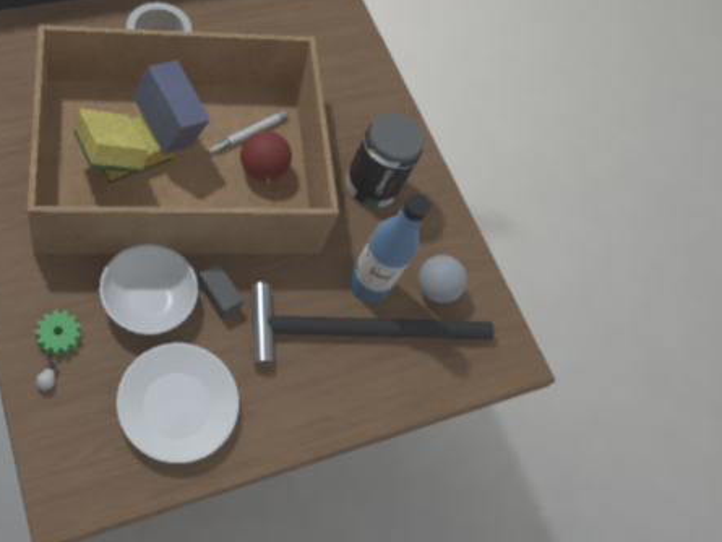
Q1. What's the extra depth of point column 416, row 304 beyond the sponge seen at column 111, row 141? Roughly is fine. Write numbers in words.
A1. Seventeen centimetres

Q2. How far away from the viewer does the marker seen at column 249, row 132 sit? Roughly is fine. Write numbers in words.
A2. One hundred thirty-four centimetres

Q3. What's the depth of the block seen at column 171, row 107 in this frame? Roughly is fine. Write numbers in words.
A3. One hundred nineteen centimetres

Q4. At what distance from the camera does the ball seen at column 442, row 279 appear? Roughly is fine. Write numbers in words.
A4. One hundred twenty-six centimetres

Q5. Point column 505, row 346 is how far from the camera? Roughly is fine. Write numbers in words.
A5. One hundred thirty-one centimetres

